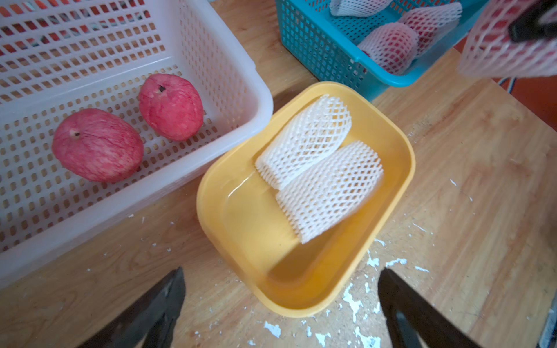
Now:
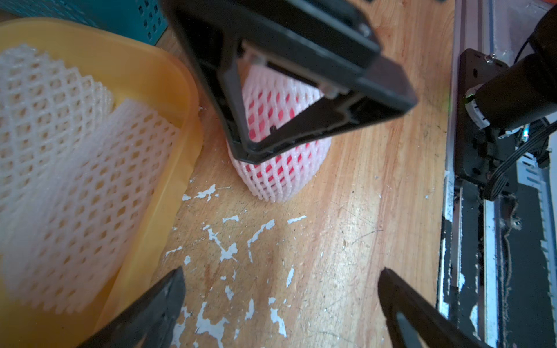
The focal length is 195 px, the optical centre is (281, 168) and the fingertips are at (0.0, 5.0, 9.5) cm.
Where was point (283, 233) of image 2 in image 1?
[410, 272]
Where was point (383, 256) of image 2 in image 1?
[479, 338]
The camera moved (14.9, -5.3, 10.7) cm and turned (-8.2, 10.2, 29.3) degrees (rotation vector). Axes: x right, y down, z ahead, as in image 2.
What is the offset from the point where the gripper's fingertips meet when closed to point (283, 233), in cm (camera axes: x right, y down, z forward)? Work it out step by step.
In image 1: (410, 272)
Lens distortion: small
With the camera's turn undone = (410, 272) rotated by (8.2, -10.2, -29.3) degrees = (384, 175)
Disparity in x = 384 − 283 = 101 px
Pixels from centre = 384 − 281 = 103 px
Depth = (focal length × move right − pixels from centre × move ahead) / disparity = (195 × 14.9 − 103 × 10.7) / 101 = (2905.5 − 1102.1) / 101 = 1803.4 / 101 = 17.9 cm
Right of the camera ≈ 0.2 cm
Down from the camera ≈ 5.6 cm
Offset = (right, down, depth) − fingertips = (0.2, 5.6, 17.9) − (0.0, 5.0, 9.5) = (0.2, 0.6, 8.4) cm
If I closed now, would that point be between the fingertips? no
